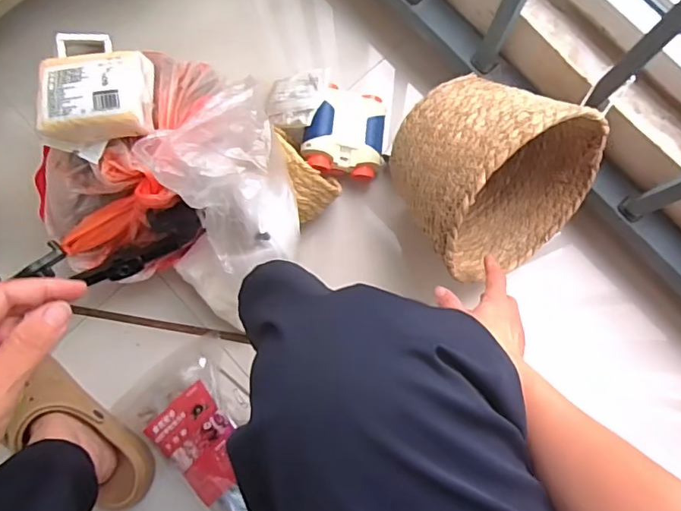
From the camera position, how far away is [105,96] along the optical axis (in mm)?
554

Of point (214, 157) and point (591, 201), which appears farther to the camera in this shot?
point (591, 201)

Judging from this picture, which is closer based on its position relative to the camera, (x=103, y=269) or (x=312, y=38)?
(x=103, y=269)

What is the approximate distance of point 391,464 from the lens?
0.859ft

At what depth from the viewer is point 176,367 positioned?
27.30 inches

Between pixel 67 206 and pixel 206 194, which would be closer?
pixel 206 194

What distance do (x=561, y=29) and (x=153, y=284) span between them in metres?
0.583

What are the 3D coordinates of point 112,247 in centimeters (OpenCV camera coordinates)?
(-27.8, -0.9, 64.0)

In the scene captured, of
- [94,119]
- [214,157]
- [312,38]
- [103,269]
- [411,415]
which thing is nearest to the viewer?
[411,415]

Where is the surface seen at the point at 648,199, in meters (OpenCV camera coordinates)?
(0.353, -0.064, 0.565)

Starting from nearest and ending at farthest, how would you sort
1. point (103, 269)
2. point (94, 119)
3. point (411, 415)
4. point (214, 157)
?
point (411, 415), point (214, 157), point (94, 119), point (103, 269)

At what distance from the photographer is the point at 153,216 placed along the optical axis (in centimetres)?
59.6

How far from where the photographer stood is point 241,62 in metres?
0.887

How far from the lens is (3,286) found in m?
0.272

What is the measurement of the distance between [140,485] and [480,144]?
568mm

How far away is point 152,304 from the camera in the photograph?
68.7 centimetres

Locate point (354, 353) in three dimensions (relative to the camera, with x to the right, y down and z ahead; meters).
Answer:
(0.008, 0.051, 0.266)

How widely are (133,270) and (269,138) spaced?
24.4cm

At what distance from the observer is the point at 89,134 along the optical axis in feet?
1.894

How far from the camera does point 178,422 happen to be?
2.048ft

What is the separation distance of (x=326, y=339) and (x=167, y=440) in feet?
1.438

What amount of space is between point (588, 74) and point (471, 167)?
0.681 feet

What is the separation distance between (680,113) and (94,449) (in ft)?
2.518
